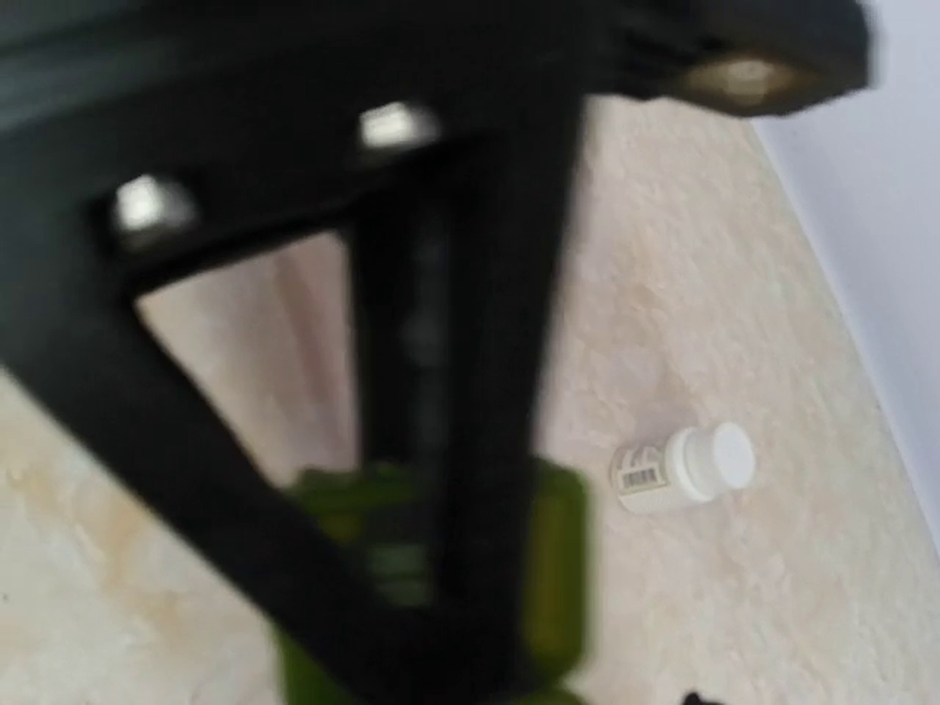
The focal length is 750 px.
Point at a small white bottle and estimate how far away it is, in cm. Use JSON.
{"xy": [702, 463], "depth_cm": 29.9}
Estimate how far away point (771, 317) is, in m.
0.463
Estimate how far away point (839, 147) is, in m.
0.527
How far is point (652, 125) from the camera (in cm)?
45.5
